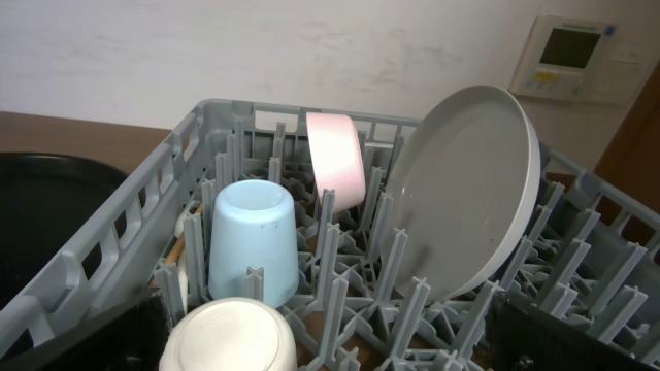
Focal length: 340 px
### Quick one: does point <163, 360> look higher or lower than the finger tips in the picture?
Lower.

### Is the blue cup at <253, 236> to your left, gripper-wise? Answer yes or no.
Yes.

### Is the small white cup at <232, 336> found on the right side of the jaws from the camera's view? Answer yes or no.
No.

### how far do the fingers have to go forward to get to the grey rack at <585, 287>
Roughly 191 millimetres.

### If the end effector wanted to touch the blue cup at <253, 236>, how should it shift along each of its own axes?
51 millimetres to the left, then 56 millimetres down, then 121 millimetres forward.

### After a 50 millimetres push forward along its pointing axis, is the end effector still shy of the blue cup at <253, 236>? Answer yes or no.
Yes.

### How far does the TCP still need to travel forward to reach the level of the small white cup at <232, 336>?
Roughly 33 millimetres.

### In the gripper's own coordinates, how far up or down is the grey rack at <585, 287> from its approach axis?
161 millimetres down.

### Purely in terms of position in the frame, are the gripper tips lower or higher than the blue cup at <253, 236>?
Lower.

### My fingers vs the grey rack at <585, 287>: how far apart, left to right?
259 millimetres to the right.

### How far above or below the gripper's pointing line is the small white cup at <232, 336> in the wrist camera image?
50 millimetres down.

